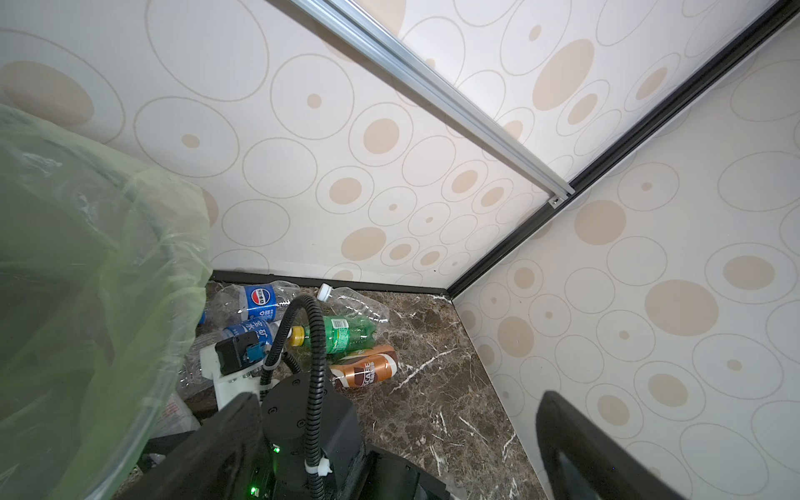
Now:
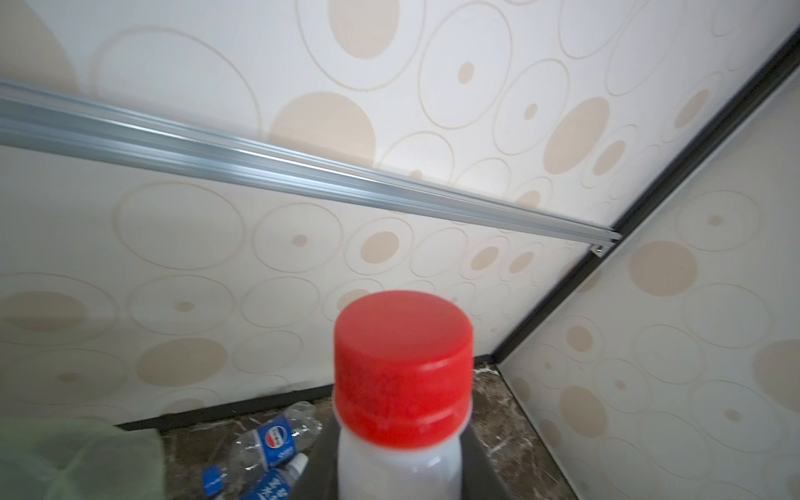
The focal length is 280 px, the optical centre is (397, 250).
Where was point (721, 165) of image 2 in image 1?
[660, 141]
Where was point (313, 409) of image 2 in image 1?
[297, 287]
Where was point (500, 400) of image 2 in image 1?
[451, 322]
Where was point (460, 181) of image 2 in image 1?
[464, 86]
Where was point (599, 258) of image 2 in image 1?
[554, 209]
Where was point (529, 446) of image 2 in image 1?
[468, 358]
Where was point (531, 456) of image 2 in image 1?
[469, 364]
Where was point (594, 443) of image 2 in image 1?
[520, 360]
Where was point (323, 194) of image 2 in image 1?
[355, 43]
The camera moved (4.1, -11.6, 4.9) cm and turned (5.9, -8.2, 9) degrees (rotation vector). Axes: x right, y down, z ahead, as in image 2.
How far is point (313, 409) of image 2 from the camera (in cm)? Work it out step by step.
Match in image 1: (297, 287)
Lens distortion: small, but non-square pixels can throw off triangulation
Depth by eye ≈ 46.0 cm
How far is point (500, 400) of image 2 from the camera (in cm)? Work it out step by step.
Match in image 1: (451, 322)
Lens distortion: small, but non-square pixels can throw off triangulation
Depth by eye ≈ 70.8 cm
